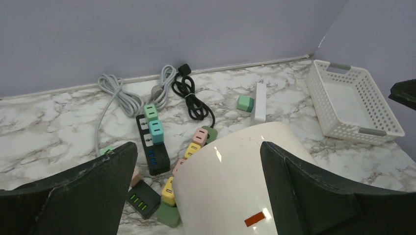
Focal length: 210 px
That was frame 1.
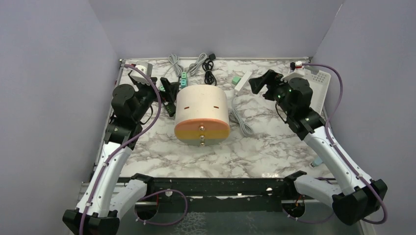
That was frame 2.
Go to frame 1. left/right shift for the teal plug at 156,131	10.9cm left.
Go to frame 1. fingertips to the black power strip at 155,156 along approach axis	16.5cm.
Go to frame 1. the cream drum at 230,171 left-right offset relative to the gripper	3.3cm right.
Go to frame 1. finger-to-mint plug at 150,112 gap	37.5cm.
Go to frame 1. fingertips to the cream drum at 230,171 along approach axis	3.8cm.
